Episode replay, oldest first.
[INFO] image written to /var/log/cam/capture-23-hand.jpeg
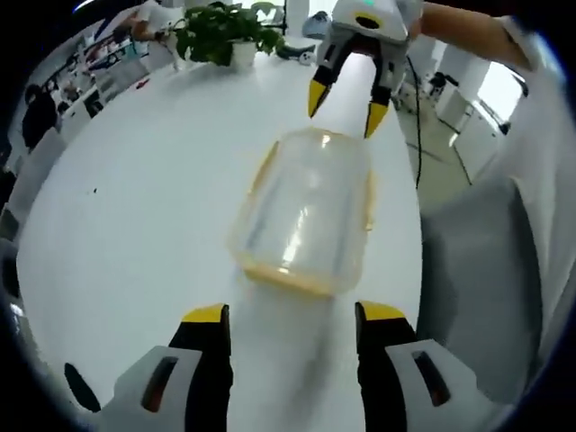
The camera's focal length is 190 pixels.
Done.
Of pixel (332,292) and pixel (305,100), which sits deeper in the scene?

Ranking pixel (332,292) and pixel (305,100) by depth, the farther comes out as pixel (305,100).

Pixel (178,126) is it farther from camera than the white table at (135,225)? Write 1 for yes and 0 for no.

1

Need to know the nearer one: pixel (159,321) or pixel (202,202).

Of pixel (159,321) and pixel (202,202), the lower depth value goes to pixel (159,321).

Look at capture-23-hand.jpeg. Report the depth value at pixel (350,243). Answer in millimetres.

The camera is separated from pixel (350,243) by 226 mm.

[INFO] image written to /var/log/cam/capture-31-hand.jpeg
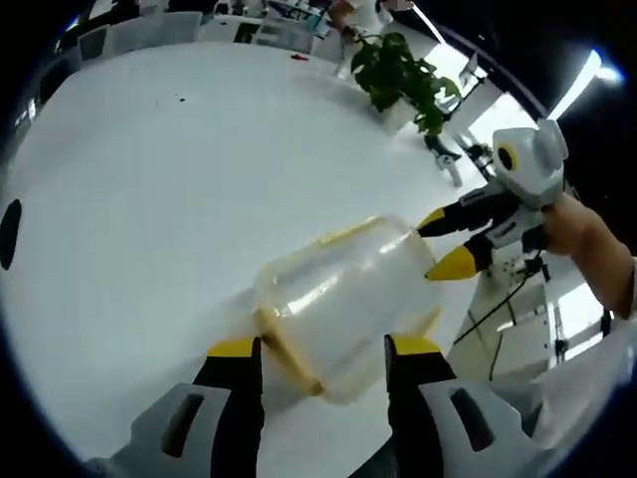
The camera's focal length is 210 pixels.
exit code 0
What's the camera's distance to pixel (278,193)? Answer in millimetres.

Seen from the camera, pixel (278,193) lies at a depth of 250 mm.

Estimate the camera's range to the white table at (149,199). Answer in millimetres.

Along the camera's viewing axis, the white table at (149,199) is 167 mm out.

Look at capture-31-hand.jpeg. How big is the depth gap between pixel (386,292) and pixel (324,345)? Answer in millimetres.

Compared with pixel (324,345), pixel (386,292) is farther from the lens by 64 mm.

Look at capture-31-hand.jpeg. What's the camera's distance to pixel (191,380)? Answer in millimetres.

The distance from the camera to pixel (191,380) is 118 mm.

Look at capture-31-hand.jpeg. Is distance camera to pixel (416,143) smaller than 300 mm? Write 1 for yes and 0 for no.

0

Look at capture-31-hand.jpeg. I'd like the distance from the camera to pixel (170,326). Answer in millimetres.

The photo places pixel (170,326) at a depth of 132 mm.

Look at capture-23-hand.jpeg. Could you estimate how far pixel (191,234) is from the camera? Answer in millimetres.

The depth at pixel (191,234) is 212 mm.

